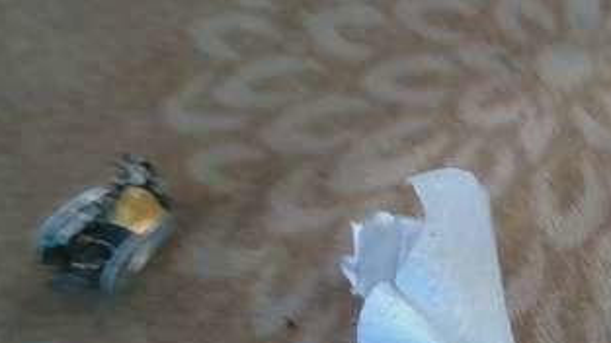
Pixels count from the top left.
(1) teleop here, will the small dark scrap at (106, 234) fit between the pads at 5 centimetres open? Write 1 for yes and 0 for no.
Solution: 0
